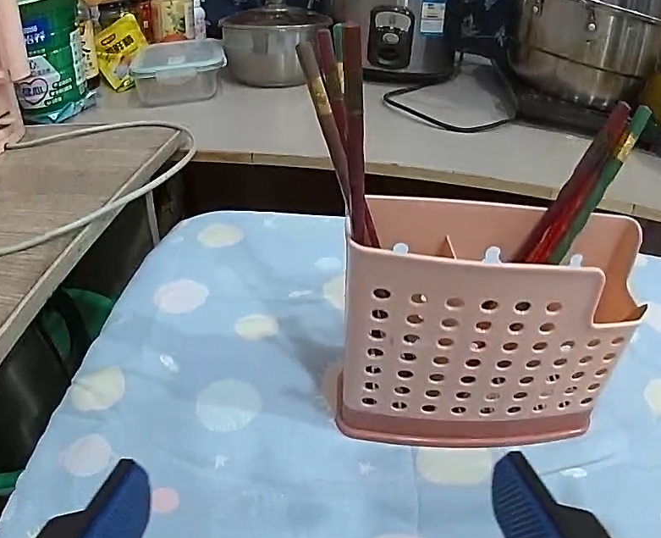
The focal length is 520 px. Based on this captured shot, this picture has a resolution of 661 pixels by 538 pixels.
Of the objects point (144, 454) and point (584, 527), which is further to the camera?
point (144, 454)

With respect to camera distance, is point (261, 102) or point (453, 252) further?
point (261, 102)

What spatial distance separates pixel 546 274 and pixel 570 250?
8.3 cm

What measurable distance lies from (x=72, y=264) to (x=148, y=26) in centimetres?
69.8

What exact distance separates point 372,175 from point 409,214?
31.6cm

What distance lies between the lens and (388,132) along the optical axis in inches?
26.48

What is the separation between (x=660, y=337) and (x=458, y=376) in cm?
26.7

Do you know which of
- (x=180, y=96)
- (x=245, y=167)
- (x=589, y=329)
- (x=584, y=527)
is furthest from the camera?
(x=180, y=96)

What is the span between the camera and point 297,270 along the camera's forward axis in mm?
478

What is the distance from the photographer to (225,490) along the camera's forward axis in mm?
295

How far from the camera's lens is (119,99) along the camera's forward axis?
0.79 meters

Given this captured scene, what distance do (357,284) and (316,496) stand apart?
13.3 centimetres

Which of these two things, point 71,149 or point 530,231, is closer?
point 530,231

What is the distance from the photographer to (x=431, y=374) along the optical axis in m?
0.30

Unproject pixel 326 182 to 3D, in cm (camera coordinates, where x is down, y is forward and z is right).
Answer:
(-10.6, 63.6, -0.5)

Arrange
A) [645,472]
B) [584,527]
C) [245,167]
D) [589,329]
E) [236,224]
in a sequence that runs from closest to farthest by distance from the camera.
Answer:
[584,527] → [589,329] → [645,472] → [236,224] → [245,167]

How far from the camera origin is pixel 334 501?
11.44 inches

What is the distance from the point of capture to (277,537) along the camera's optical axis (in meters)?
0.27

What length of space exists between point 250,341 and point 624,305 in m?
0.28

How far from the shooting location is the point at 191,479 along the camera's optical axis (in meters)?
0.30

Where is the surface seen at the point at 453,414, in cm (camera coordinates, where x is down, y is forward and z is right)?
(9.1, 31.3, 7.8)

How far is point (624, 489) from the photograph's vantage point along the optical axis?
29.1cm

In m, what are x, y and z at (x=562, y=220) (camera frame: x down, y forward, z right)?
(-0.030, 0.285, 0.136)
